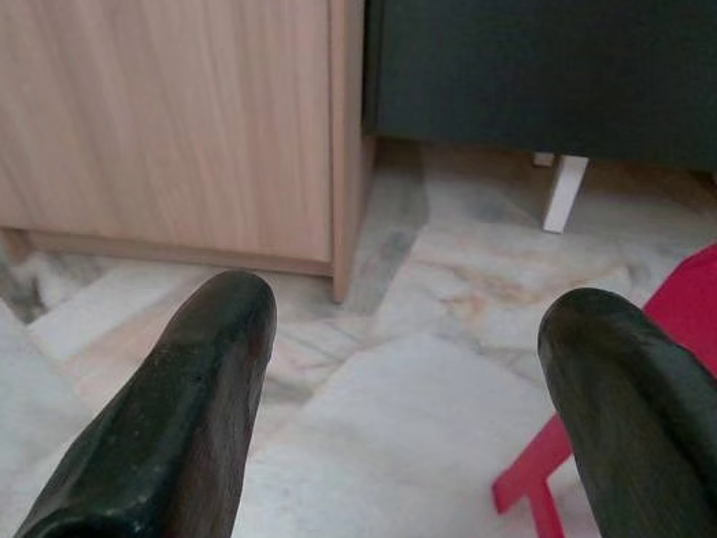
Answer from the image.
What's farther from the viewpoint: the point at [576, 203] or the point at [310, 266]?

The point at [576, 203].

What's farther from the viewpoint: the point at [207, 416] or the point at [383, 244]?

The point at [383, 244].

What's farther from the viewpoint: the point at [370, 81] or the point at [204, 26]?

The point at [370, 81].

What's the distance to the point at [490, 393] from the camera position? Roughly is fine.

31 in.

